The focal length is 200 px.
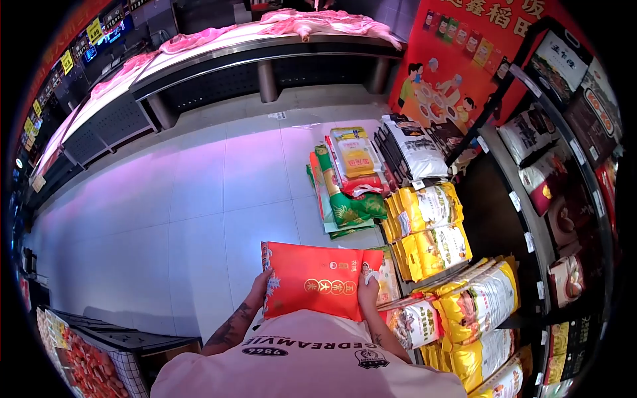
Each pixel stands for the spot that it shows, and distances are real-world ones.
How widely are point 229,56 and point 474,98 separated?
6.796ft

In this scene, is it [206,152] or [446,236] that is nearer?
[446,236]

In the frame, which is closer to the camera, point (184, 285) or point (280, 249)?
point (280, 249)

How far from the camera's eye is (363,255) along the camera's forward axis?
62.5 cm

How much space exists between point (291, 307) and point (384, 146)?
1147 millimetres

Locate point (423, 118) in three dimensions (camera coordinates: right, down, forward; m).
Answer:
(1.015, -0.824, 1.696)

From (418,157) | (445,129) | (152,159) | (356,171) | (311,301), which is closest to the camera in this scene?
(311,301)

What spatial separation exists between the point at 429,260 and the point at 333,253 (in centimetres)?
78.7

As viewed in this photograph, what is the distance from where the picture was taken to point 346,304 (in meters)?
0.561

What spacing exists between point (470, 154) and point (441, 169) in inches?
16.36

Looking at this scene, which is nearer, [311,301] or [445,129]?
[311,301]

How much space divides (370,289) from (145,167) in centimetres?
222.7

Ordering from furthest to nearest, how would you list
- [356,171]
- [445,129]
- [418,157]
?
[445,129], [356,171], [418,157]

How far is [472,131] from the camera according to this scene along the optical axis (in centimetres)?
84.2

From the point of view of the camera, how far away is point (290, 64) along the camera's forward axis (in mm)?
1778

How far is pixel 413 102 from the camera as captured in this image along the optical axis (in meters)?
1.751

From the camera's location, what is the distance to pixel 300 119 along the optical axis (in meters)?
2.024

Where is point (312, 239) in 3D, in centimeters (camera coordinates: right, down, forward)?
(-5.8, 27.4, 150.9)

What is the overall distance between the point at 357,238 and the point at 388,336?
1.136 m

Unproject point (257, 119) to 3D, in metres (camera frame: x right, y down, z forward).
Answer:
(-0.671, -0.892, 1.988)

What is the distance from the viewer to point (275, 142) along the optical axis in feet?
6.124

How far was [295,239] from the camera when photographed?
1503mm

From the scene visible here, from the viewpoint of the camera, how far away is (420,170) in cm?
102.6
